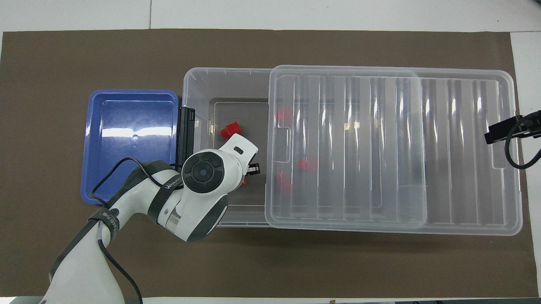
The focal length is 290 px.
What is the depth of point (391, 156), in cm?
67.7
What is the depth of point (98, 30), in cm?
90.8
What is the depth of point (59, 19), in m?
0.92
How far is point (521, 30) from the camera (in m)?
0.90
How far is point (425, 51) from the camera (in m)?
0.89
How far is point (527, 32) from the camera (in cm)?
89.9
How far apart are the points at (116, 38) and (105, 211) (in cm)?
66.5
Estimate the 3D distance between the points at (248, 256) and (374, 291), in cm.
36.8
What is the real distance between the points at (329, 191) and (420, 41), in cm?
58.6
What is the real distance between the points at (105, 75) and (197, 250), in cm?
59.6
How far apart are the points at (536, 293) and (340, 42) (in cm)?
91.1
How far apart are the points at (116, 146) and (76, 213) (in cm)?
22.2
